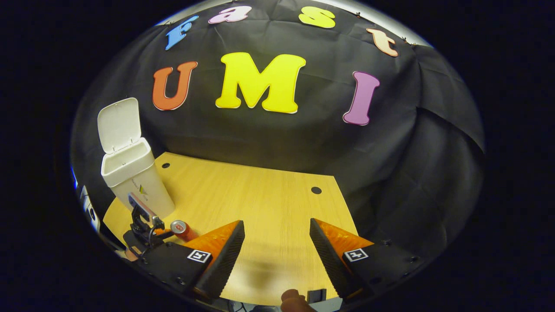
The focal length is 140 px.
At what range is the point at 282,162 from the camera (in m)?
0.715

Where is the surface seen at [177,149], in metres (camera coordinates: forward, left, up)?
(0.679, 0.614, 0.072)

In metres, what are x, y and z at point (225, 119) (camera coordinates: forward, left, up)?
(0.577, 0.240, 0.209)

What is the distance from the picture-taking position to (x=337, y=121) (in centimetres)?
56.1

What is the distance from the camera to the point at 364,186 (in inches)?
29.88

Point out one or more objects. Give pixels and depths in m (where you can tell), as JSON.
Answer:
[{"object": "bin", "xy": [134, 178]}, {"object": "can", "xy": [181, 229], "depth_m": 0.263}]

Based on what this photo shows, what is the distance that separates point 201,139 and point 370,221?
3.787 ft

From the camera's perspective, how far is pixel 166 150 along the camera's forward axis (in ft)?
2.248

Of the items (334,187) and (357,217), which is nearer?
(334,187)

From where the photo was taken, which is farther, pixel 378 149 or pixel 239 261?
pixel 378 149

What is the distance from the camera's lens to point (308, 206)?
55.6 centimetres

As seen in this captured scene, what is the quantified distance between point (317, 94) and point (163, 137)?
894 millimetres

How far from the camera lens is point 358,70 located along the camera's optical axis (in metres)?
0.416

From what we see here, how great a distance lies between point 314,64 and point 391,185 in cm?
84.6

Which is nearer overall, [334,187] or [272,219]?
[272,219]

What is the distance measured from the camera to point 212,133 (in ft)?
2.017

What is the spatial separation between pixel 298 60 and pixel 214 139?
0.574m

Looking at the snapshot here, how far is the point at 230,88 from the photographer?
0.493 metres
